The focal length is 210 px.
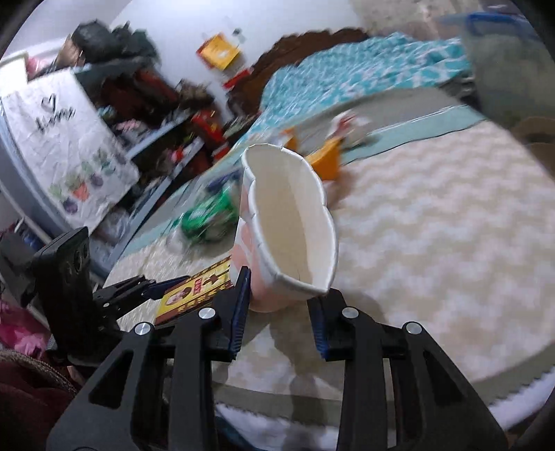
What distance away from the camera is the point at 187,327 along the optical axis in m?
0.068

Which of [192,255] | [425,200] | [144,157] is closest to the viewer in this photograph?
[425,200]

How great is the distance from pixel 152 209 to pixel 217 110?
1.546 metres

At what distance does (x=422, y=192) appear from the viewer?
0.174 m

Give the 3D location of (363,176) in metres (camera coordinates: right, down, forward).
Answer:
(0.105, -0.059, 0.244)

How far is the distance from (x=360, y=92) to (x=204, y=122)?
76.58 inches

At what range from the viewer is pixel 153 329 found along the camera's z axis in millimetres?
65

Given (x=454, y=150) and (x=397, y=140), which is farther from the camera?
(x=397, y=140)

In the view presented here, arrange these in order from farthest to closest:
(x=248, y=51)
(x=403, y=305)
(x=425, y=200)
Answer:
1. (x=248, y=51)
2. (x=425, y=200)
3. (x=403, y=305)

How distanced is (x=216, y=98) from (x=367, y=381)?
106.38 inches

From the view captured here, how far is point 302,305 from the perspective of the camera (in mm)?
166

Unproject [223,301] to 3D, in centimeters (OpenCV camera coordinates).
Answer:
(-2.3, 3.3, 8.7)

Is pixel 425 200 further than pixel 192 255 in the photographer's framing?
No

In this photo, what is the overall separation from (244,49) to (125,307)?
259.1 cm

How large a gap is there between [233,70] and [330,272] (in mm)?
2618

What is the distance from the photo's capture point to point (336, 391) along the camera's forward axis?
0.101 metres

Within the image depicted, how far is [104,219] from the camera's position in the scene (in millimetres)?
922

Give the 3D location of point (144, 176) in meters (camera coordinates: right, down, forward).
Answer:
(-1.041, -0.385, 1.426)

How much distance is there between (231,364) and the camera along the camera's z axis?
0.506 ft

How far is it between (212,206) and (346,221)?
6.94 inches

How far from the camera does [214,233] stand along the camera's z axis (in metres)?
0.293

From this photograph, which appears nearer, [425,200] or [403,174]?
[425,200]

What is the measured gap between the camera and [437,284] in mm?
114
